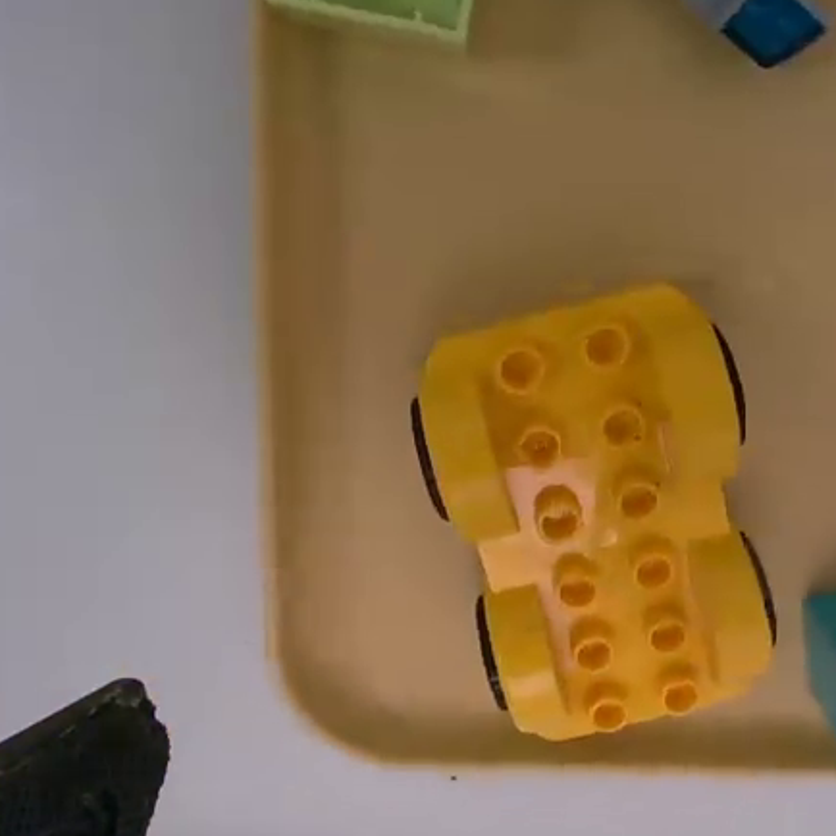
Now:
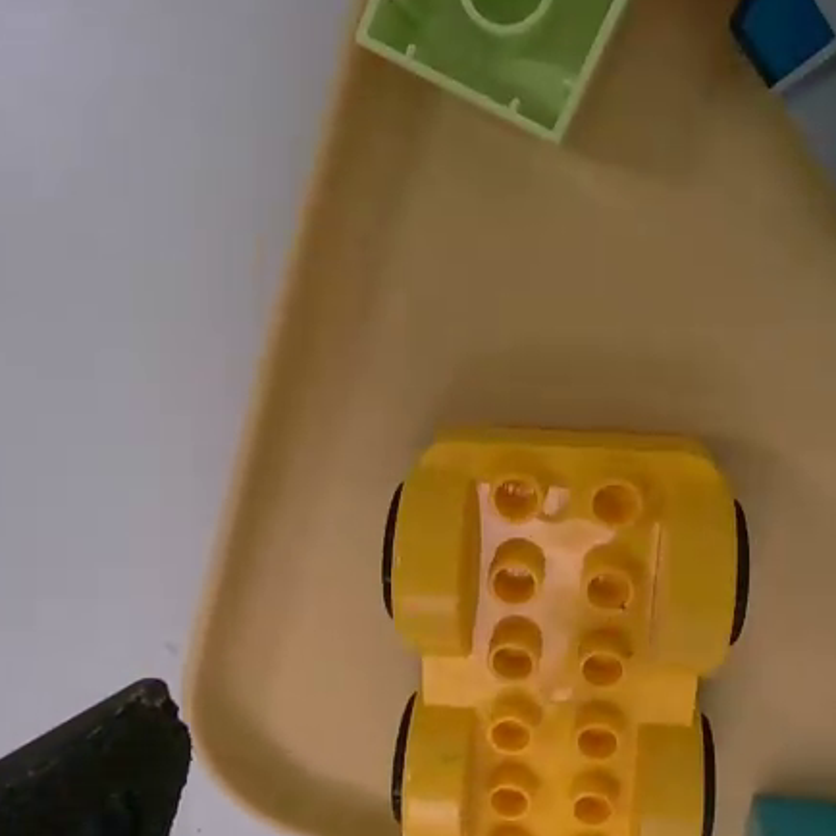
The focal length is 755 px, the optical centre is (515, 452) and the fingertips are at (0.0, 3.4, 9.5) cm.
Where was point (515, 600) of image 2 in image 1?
[545, 466]
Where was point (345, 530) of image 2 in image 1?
[379, 455]
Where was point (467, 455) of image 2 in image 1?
[464, 347]
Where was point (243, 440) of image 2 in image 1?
[262, 400]
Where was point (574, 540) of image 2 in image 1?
[579, 392]
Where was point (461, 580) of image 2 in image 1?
[495, 463]
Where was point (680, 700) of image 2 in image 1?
[714, 511]
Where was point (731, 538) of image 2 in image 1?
[715, 350]
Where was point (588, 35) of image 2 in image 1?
out of view
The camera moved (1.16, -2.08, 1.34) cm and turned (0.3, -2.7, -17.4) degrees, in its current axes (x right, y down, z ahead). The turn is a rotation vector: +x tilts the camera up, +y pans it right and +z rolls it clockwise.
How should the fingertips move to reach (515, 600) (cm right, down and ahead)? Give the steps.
Match in image 1: (545, 466)
Lens distortion: small
Corrected for the turn = (545, 466) rotated by (-0.3, 2.7, 17.4) degrees = (574, 484)
Parallax in y = 484 - 600 = -116 px
Pixels from centre = 484 - 452 = 32 px
Depth = (focal length * move down - pixels from centre * move ahead) / parallax = (755 * (-2.08) - 32 * 1.34) / (-116) = (-1570.4 - 42.88) / (-116) = -1613.28 / (-116) = 13.9 cm
Right of the camera = (x - centre x) * depth / focal length = (515 - 515) * 13.9 / 755 = 0.0 cm
Down from the camera = (y - centre y) * depth / focal length = (600 - 452) * 13.9 / 755 = 2.7 cm
Offset = (right, down, depth) - fingertips = (0.0, 2.7, 13.9) - (0.0, 3.4, 9.5) = (0.0, -0.7, 4.4) cm
Between the fingers? no
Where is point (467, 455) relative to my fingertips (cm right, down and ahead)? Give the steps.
Match in image 1: (464, 347)
Lens distortion: small
Corrected for the turn = (464, 347) rotated by (-0.3, 2.7, 17.4) degrees = (532, 346)
Parallax in y = 346 - 455 = -109 px
Pixels from centre = 346 - 452 = -106 px
Depth = (focal length * move down - pixels from centre * move ahead) / parallax = (755 * (-2.08) - (-106) * 1.34) / (-109) = (-1570.4 - (-142.04)) / (-109) = -1428.36 / (-109) = 13.1 cm
Right of the camera = (x - centre x) * depth / focal length = (467 - 515) * 13.1 / 755 = -0.8 cm
Down from the camera = (y - centre y) * depth / focal length = (455 - 452) * 13.1 / 755 = 0.1 cm
Offset = (right, down, depth) - fingertips = (-0.8, 0.1, 13.1) - (0.0, 3.4, 9.5) = (-0.8, -3.3, 3.6) cm
Between the fingers? no
